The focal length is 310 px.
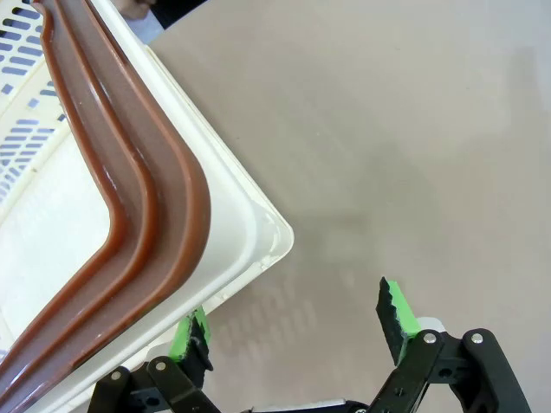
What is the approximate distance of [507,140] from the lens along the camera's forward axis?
0.228 m

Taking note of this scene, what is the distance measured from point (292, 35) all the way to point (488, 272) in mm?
277

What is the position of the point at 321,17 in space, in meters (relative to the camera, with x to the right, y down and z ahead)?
(0.045, -0.185, 0.268)

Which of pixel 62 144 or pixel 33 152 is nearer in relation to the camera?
pixel 33 152

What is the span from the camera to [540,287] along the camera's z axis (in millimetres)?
206

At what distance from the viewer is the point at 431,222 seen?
0.758ft

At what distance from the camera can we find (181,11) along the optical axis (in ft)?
0.958

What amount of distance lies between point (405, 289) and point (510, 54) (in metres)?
0.270

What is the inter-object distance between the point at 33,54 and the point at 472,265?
0.403 metres

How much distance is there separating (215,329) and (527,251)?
283 mm

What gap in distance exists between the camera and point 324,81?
258 millimetres

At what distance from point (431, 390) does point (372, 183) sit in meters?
0.186

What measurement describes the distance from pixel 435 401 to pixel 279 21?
1.253 ft

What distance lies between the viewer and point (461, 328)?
0.215 meters

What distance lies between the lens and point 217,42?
28.0 centimetres

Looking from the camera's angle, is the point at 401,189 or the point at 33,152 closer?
the point at 401,189

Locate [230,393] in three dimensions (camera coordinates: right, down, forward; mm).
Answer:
(-39, 161, 236)

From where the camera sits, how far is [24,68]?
183mm

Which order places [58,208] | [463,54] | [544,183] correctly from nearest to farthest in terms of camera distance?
[544,183] < [463,54] < [58,208]

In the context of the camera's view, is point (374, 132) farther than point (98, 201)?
No

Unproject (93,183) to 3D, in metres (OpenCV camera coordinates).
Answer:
(-0.181, -0.024, 0.276)

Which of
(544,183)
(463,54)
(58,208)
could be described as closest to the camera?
(544,183)

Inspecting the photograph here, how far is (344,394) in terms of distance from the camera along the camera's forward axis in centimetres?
22.3
